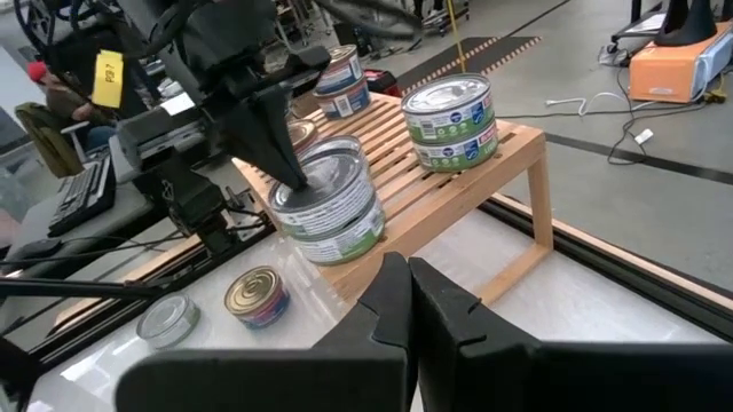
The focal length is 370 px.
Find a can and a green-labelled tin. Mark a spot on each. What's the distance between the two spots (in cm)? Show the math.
Can: at (447, 108), depth ≈ 32.8 cm
Green-labelled tin: at (454, 156), depth ≈ 35.0 cm
Gap in the image plane ≈ 4.1 cm
Depth gap = 35.0 - 32.8 = 2.2 cm
Distance = sqrt(gap in the image plane^2 + depth gap^2) = sqrt(4.1^2 + 2.2^2) = 4.7 cm
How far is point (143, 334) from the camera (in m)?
0.546
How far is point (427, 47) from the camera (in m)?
4.190
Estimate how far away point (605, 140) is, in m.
1.934
